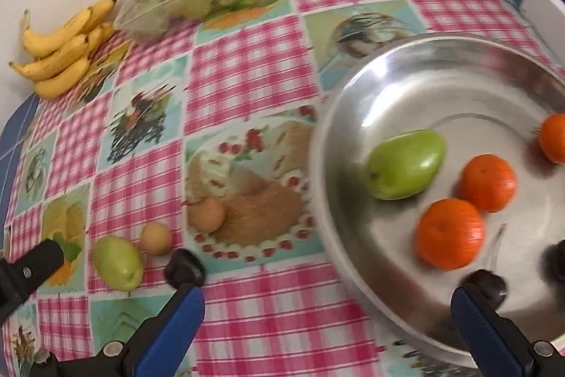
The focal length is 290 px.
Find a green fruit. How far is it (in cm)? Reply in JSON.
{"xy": [402, 166], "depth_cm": 15.8}
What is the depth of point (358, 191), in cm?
18.2
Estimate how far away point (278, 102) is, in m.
0.22
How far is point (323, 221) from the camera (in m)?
0.15
